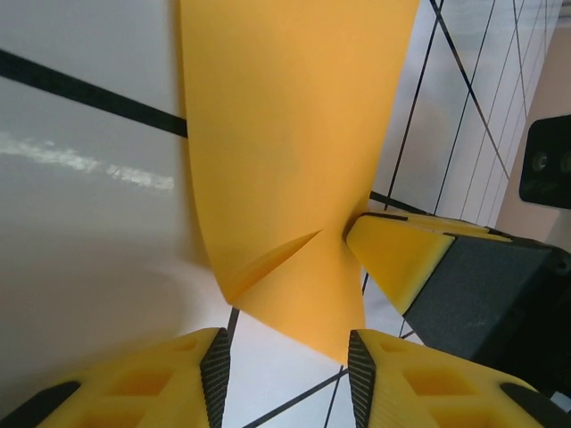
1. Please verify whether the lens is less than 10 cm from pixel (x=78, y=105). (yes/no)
Yes
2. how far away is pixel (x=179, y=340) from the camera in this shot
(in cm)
8 cm
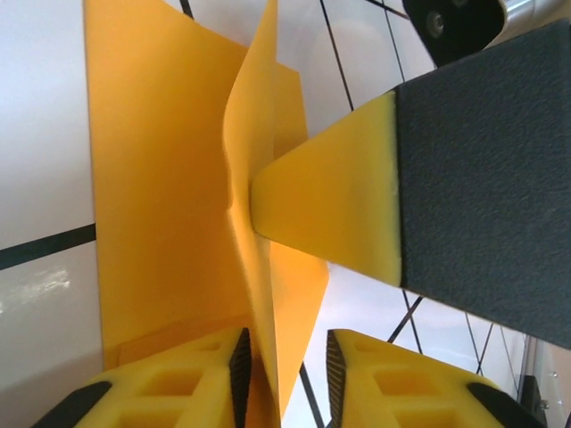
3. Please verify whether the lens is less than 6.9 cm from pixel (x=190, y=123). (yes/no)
No
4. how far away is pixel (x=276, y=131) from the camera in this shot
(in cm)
14 cm
